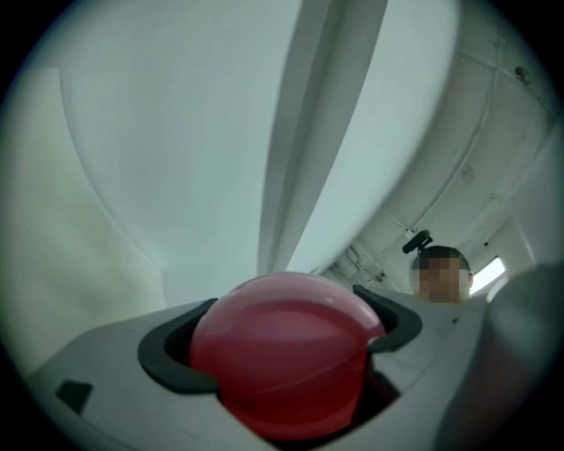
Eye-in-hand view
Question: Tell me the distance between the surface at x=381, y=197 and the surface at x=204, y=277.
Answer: 1715mm.

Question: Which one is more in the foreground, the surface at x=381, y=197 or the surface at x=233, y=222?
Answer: The surface at x=233, y=222.

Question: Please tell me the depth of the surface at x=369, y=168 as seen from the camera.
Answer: 601mm.

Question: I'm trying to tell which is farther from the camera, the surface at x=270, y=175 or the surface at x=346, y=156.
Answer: The surface at x=270, y=175.

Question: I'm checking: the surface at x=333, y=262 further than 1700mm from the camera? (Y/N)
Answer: Y.

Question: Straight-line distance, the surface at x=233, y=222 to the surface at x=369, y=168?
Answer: 741mm.

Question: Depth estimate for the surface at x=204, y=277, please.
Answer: 748mm.

